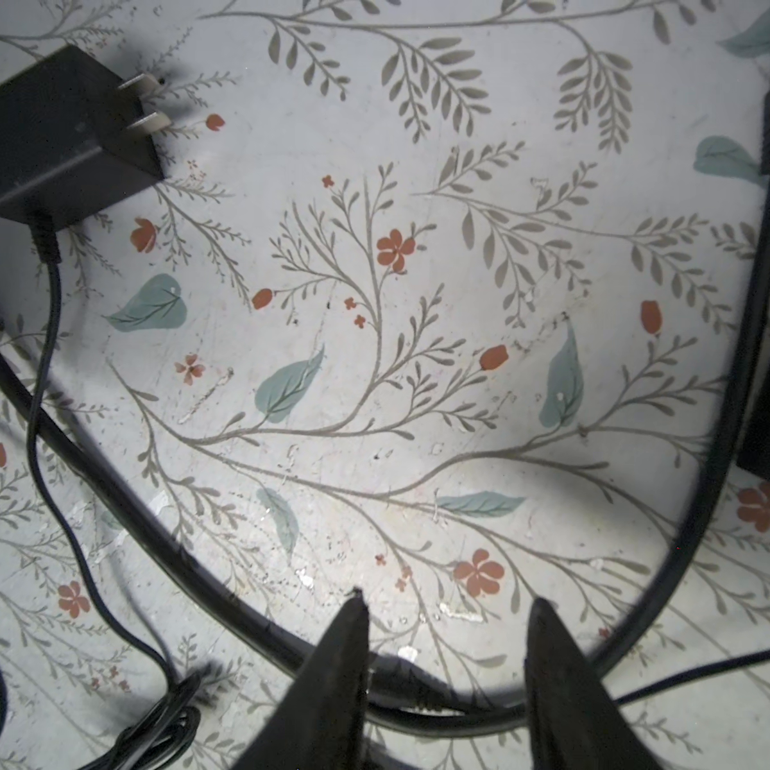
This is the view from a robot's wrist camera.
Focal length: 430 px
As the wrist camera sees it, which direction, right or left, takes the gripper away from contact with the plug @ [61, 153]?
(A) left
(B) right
B

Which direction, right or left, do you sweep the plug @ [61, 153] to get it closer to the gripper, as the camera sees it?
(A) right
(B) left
A

